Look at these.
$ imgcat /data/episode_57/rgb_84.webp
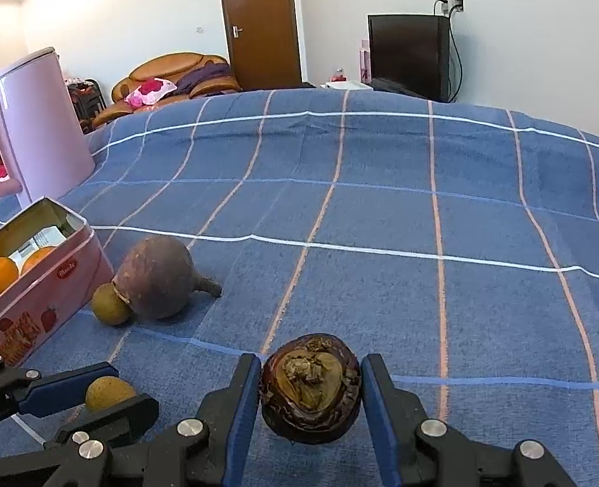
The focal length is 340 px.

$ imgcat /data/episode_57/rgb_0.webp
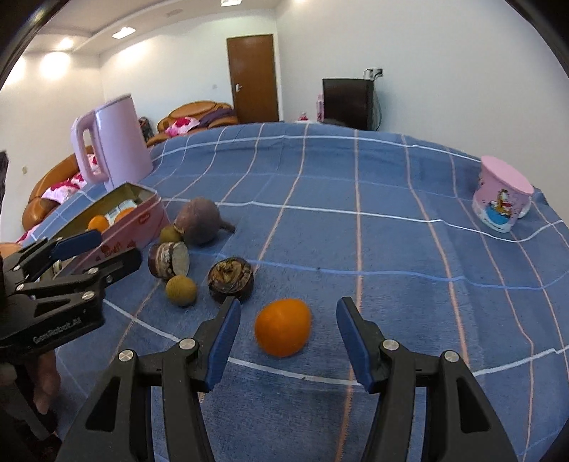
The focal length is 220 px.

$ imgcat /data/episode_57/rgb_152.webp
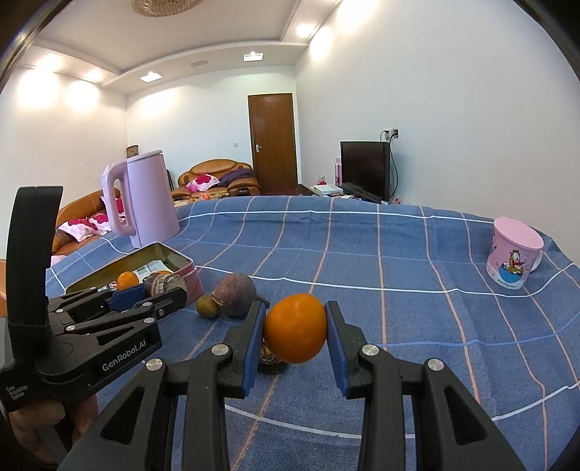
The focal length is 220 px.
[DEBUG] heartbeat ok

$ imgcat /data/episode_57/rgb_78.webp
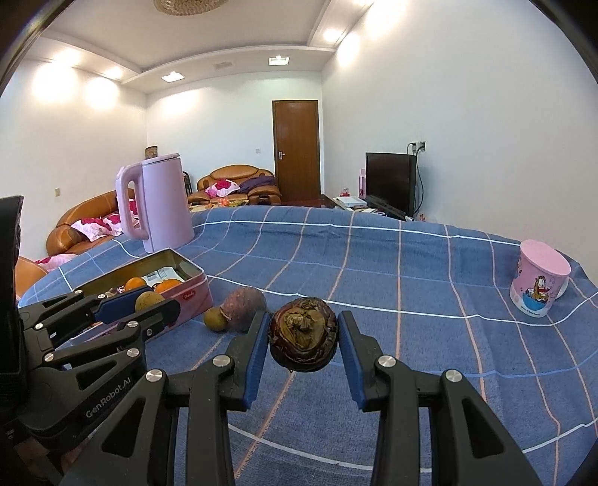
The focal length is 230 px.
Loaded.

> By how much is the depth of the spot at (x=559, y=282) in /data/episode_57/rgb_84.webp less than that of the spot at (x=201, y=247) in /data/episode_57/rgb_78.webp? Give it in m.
0.28 meters
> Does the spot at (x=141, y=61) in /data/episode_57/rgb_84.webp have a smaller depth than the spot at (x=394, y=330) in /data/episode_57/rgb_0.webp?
no
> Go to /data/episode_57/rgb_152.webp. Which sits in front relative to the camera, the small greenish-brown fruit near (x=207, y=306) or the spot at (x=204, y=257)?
the small greenish-brown fruit near (x=207, y=306)
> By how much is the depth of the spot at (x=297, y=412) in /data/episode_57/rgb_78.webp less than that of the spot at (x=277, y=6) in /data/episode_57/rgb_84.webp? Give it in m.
3.26 meters
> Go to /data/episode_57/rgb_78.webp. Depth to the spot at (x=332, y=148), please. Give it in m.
3.54 meters
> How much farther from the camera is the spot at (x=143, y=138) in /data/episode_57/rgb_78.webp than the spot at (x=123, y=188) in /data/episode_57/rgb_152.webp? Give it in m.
2.90 meters
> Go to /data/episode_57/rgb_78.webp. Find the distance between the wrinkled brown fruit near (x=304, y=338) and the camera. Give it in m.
0.10 meters
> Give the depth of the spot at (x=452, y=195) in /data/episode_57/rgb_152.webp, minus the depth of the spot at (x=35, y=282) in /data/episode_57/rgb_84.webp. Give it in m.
0.84 meters
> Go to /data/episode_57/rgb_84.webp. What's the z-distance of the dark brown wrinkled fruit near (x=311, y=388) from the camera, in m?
0.10 meters
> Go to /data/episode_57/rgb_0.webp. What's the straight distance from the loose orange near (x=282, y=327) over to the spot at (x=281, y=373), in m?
0.03 meters
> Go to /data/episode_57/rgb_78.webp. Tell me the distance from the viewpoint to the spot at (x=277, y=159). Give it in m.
4.03 meters
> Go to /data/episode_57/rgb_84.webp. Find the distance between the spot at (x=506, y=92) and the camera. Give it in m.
1.09 meters
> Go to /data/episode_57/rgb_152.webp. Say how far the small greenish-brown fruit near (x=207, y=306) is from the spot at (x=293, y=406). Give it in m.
0.14 meters
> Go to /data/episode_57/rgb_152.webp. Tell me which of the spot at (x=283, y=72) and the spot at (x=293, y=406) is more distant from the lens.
the spot at (x=283, y=72)
